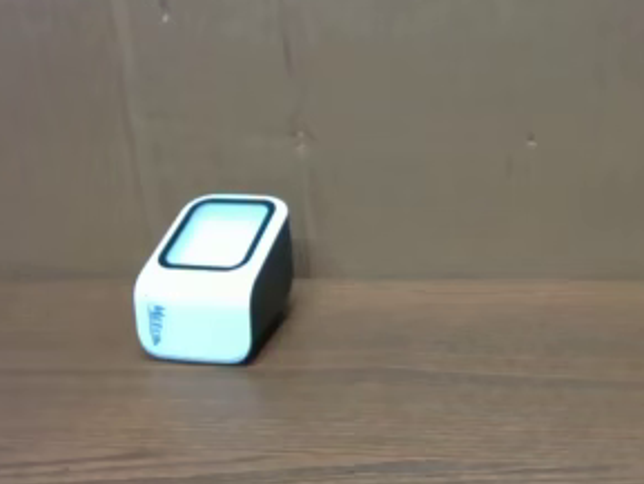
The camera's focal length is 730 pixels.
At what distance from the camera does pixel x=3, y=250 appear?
about 73.6 cm

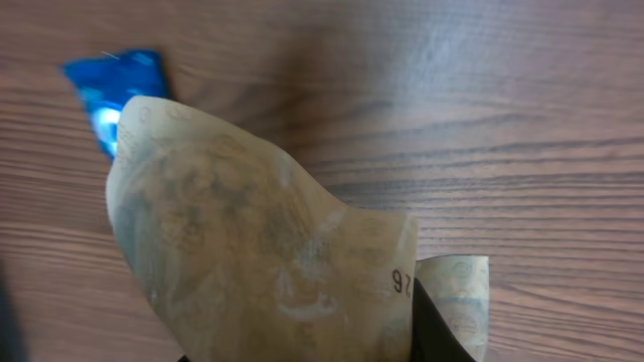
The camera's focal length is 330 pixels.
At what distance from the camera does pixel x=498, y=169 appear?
about 20.9 cm

